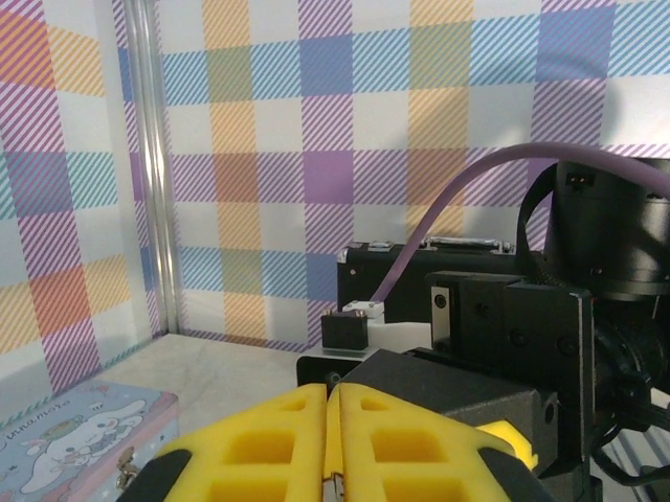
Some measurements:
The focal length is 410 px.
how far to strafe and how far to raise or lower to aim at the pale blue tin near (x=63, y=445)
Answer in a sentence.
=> That's 24.0 centimeters to the left and 24.5 centimeters down.
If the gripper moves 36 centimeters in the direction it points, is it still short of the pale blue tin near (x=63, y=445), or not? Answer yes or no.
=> no
